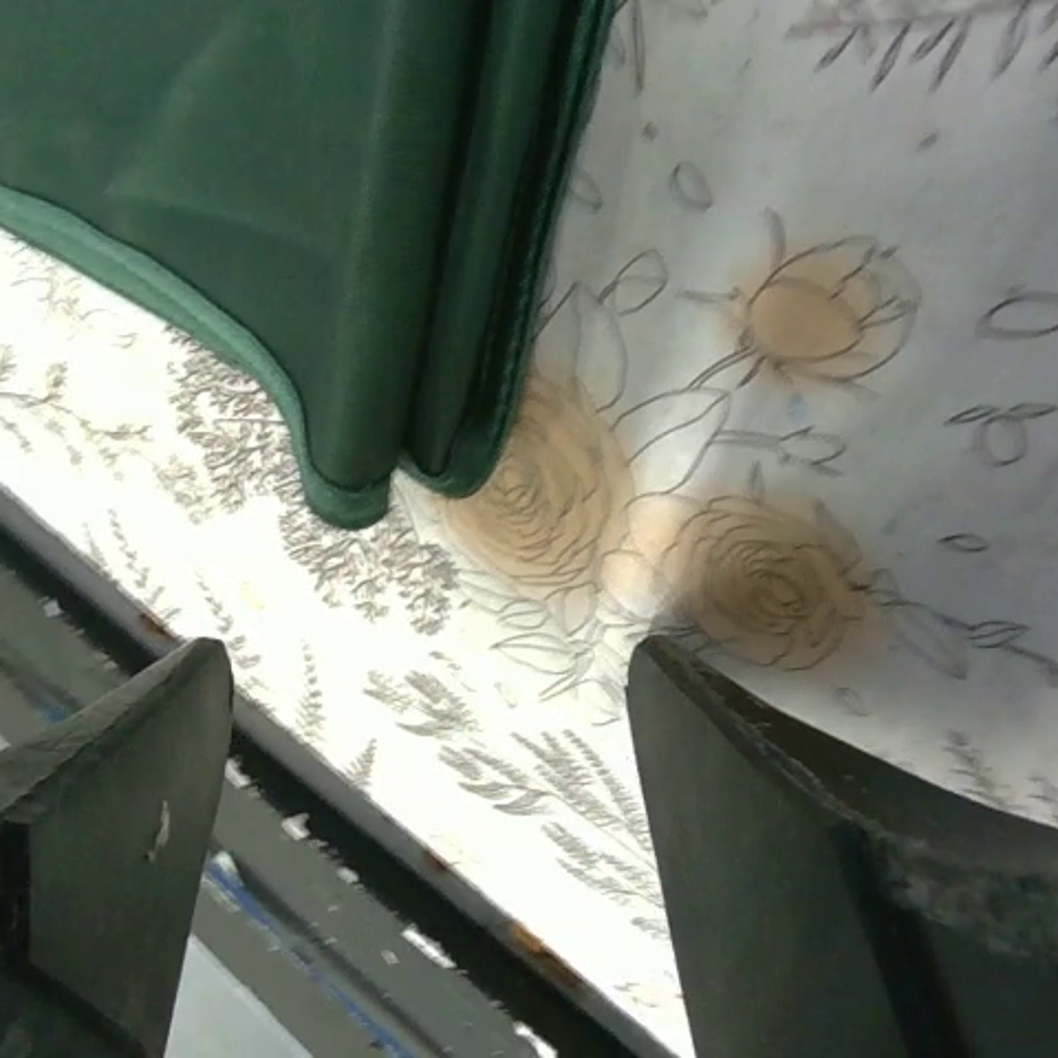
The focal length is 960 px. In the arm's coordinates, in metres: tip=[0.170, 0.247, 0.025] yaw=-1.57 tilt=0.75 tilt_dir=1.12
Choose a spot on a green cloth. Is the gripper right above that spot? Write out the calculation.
Green cloth: pixel (278, 159)
Spot straight below the gripper: (517, 589)
Gap right in the picture ≈ -0.045 m
Gap up in the picture ≈ 0.066 m
Picture right, in the arm's axes = (cos(yaw), sin(yaw)) = (cos(-1.57), sin(-1.57)) = (0.001, -1.000)
Picture up, in the arm's axes = (-sin(yaw), cos(yaw)) = (1.000, 0.001)
Move = gap right × picture right + gap up × picture up = -0.045 × (0.001, -1.000) + 0.066 × (1.000, 0.001) = (0.066, 0.045) m
Goal = tip + move = (0.170, 0.247) + (0.066, 0.045) = (0.236, 0.292) m
Distance to move = √(0.066² + 0.045²) = 0.080 m
Lined up (within 0.02 m)? 0.080 ≥ 0.02, so no
